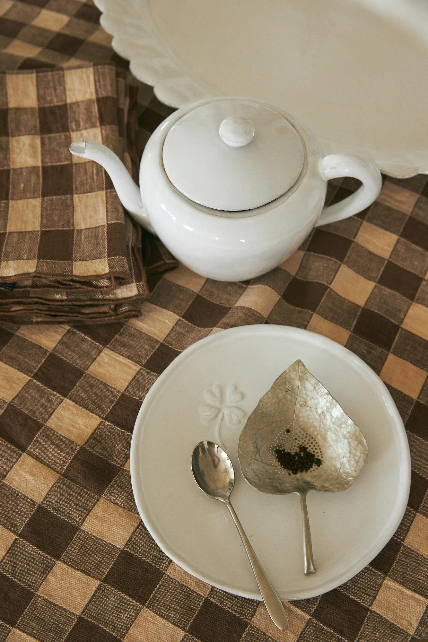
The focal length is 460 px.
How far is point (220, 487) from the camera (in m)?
0.473
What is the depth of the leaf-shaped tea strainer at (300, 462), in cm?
47.6
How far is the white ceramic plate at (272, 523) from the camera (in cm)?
47.5
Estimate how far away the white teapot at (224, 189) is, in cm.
49.1
